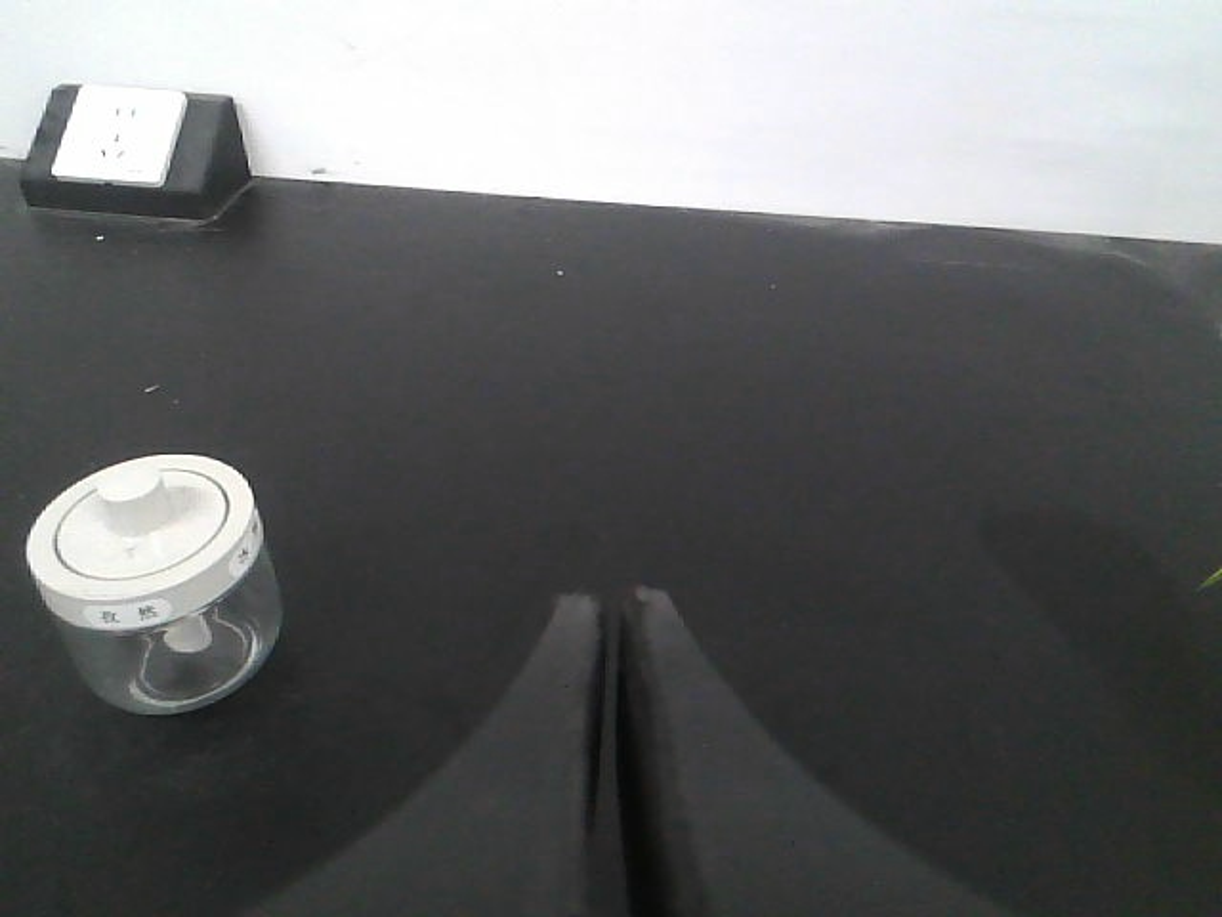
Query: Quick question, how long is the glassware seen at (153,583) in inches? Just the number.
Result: 4.1
